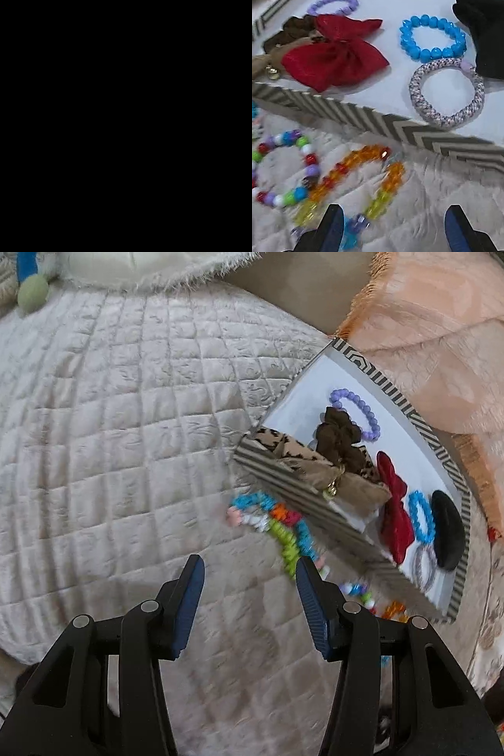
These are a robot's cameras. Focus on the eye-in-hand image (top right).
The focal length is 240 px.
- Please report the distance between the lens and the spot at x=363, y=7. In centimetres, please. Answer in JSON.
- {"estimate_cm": 26.4}
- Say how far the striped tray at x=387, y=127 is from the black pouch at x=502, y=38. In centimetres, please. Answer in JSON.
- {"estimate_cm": 10.5}
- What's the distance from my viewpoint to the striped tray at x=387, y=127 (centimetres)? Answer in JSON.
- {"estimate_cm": 14.4}
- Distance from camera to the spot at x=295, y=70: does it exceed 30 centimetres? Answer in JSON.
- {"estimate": false}
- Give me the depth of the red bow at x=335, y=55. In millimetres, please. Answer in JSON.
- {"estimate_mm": 189}
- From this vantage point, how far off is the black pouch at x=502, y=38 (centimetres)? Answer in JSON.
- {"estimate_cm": 14.8}
